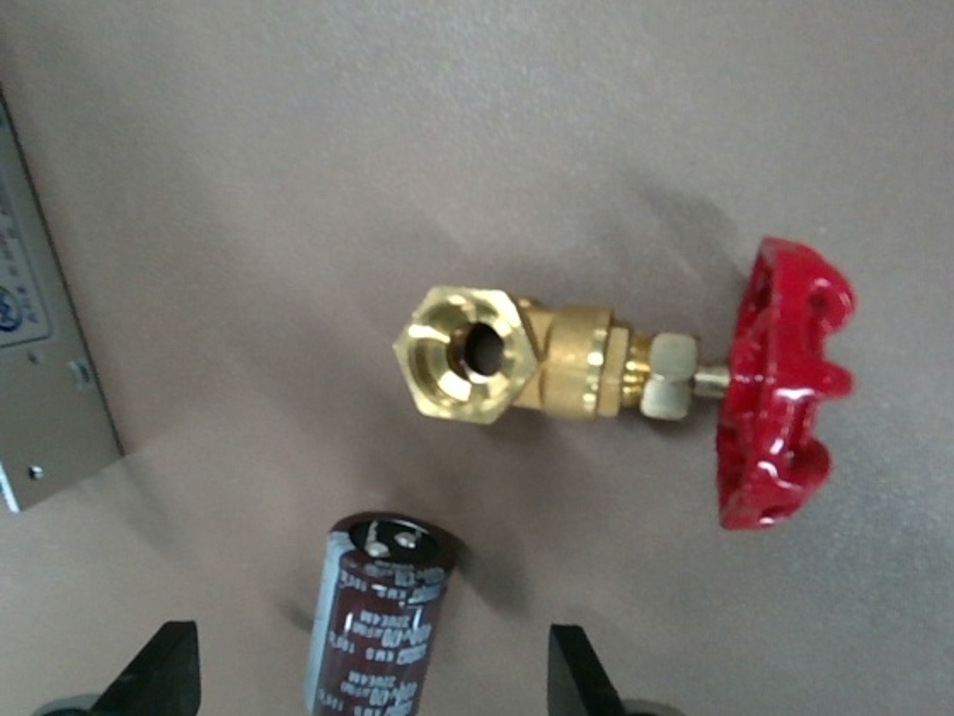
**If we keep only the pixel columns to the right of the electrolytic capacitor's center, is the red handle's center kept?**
Yes

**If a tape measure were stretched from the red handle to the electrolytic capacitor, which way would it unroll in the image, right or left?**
Left

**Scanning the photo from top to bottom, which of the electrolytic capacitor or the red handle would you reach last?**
The electrolytic capacitor

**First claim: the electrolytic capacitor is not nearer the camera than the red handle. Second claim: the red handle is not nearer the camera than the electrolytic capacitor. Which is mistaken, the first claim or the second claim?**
The second claim

